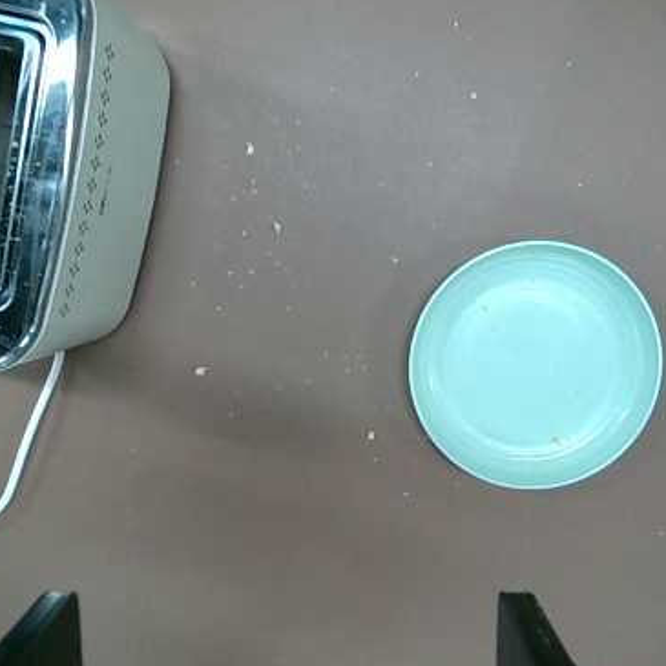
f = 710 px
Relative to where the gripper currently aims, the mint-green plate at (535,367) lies 0.170 m to the right and 0.004 m up.
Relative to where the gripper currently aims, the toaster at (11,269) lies 0.175 m to the left and 0.081 m up.
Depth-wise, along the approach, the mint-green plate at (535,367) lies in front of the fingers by 0.409 m.
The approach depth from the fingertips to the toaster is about 0.244 m.
